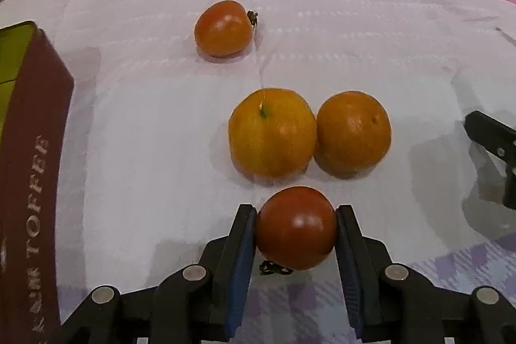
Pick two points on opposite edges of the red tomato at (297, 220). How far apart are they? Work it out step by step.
Actual size ≈ 3.0 cm
Endpoints: (290, 269), (303, 186)
Size in the image = sqrt((303 - 290)^2 + (269 - 186)^2) = 84 px
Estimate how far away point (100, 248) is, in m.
0.117
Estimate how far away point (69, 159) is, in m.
0.134
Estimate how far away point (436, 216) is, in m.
0.145
